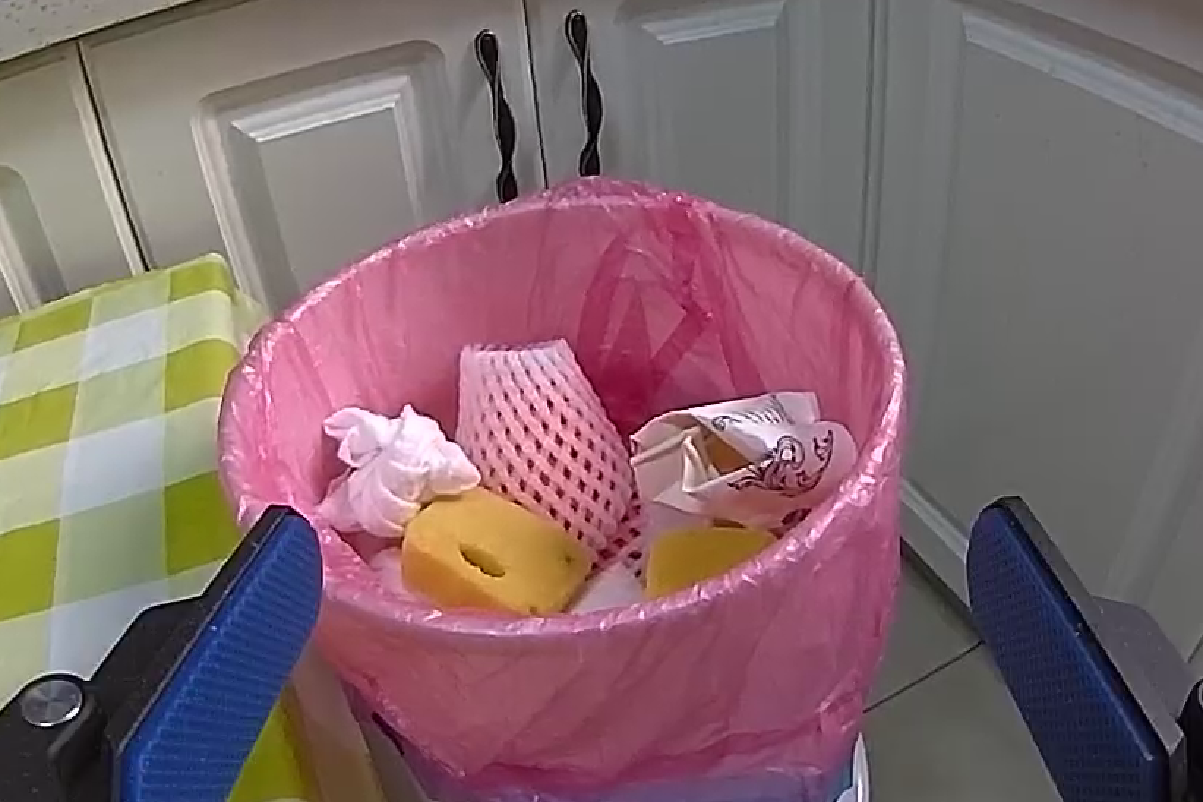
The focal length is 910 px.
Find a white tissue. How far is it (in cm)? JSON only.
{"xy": [403, 458], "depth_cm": 34.1}
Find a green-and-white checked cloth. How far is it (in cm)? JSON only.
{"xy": [53, 432], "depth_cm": 39.1}
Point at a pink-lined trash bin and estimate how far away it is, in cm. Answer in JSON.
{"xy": [703, 716], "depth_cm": 23.9}
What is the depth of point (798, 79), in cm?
71.6
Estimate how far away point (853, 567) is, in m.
0.24
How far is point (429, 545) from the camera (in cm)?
33.2
